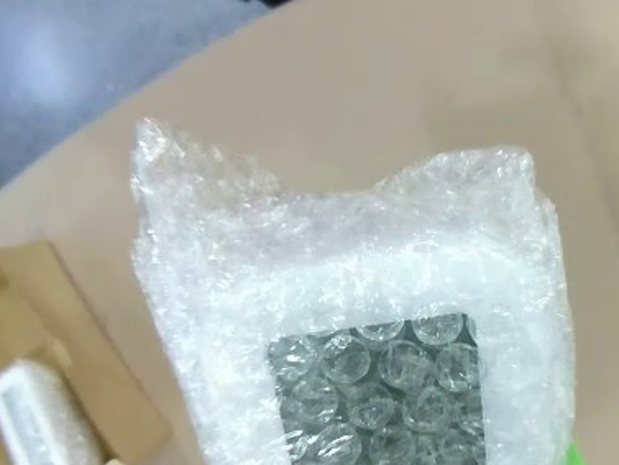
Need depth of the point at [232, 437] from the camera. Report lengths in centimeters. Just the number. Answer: 11
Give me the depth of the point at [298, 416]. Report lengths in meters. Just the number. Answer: 0.11
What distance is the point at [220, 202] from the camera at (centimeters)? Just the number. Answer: 12
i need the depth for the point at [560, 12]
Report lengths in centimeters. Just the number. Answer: 44
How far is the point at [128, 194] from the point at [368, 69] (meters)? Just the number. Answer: 0.26
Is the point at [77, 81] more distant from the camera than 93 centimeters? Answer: yep
